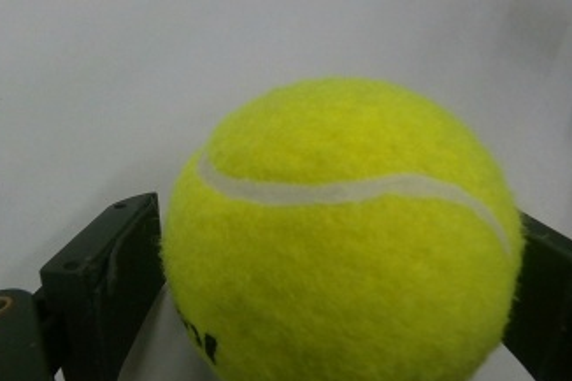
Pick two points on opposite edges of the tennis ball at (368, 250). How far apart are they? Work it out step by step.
Physical size ~ 5.0 cm
Edges: (162, 250), (520, 250)
Size in the image = 520 - 162 = 358 px
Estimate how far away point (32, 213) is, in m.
0.11
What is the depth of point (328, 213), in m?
0.05
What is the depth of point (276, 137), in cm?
5.3
